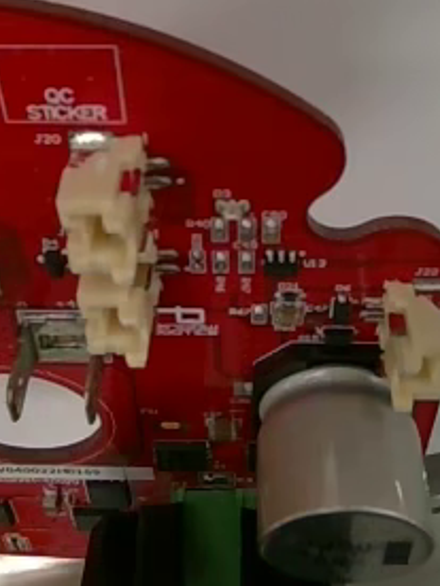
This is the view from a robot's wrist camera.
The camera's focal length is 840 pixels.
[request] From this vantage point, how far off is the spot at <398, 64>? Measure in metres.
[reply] 0.117 metres
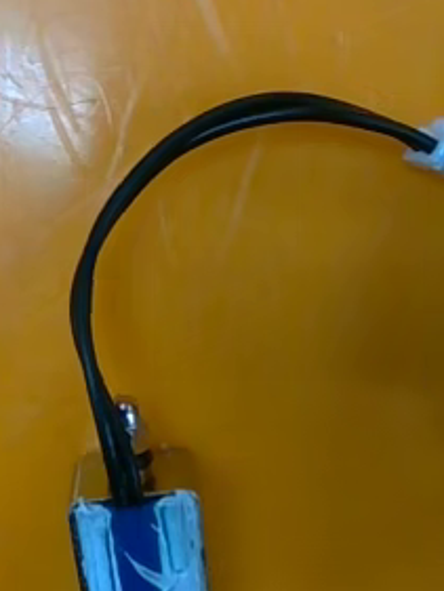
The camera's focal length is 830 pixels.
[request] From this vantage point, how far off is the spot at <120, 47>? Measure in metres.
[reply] 0.101 metres
